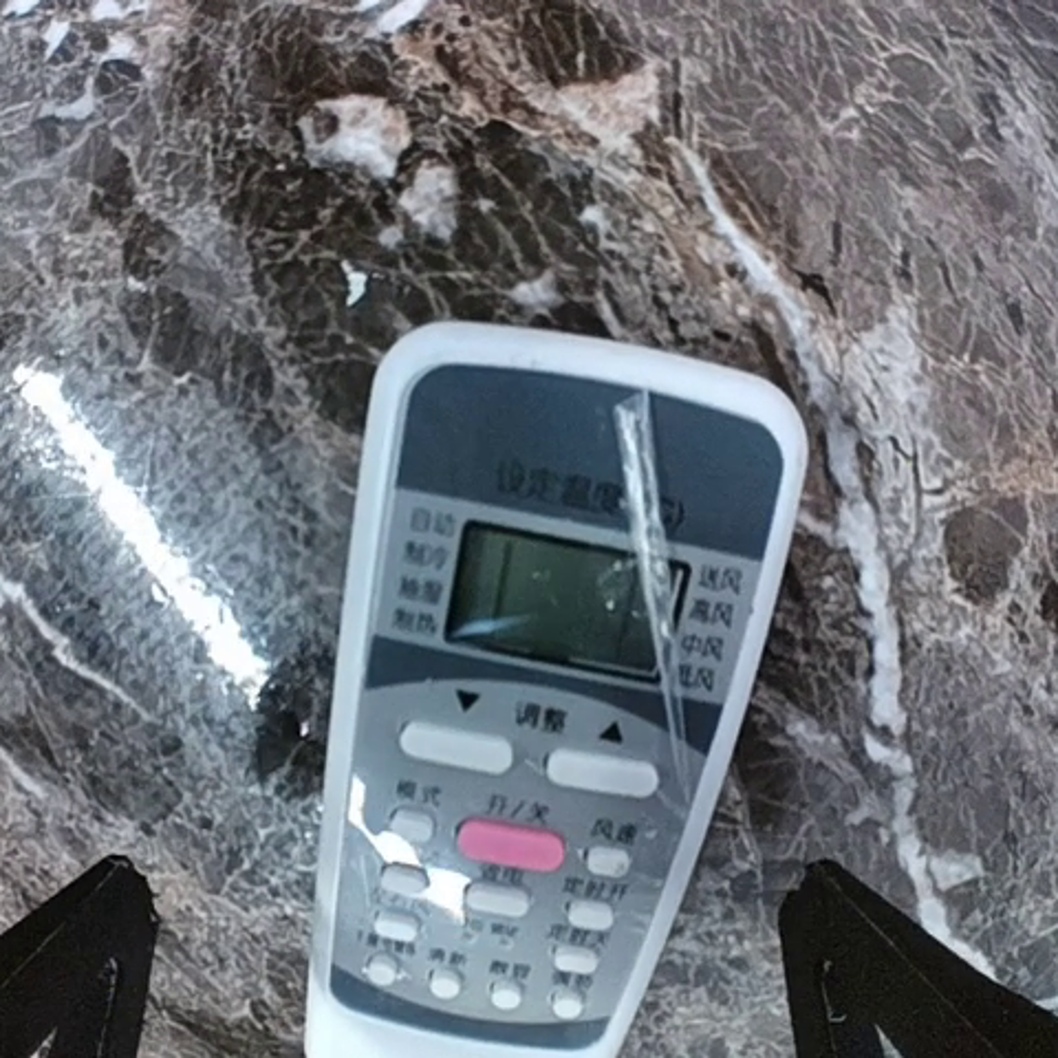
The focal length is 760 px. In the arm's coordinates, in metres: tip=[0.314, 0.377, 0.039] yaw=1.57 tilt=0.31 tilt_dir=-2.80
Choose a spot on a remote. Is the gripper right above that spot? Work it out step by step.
Remote: at (545, 728)
Going straight down, the gripper lands at: (475, 893)
Error right in the image ≈ 0.009 m
Error up in the image ≈ 0.027 m
Image right, in the arm's axes = (cos(yaw), sin(yaw)) = (cos(1.57), sin(1.57)) = (0.001, 1.000)
Image up, in the arm's axes = (-sin(yaw), cos(yaw)) = (-1.000, 0.001)
Move = error right × image right + error up × image up = 0.009 × (0.001, 1.000) + 0.027 × (-1.000, 0.001) = (-0.027, 0.009) m
Goal = tip + move = (0.314, 0.377) + (-0.027, 0.009) = (0.287, 0.386) m
Length of the move = √((-0.027)² + 0.009²) = 0.028 m
Lined up (within 0.02 m)? 0.028 ≥ 0.02, so no
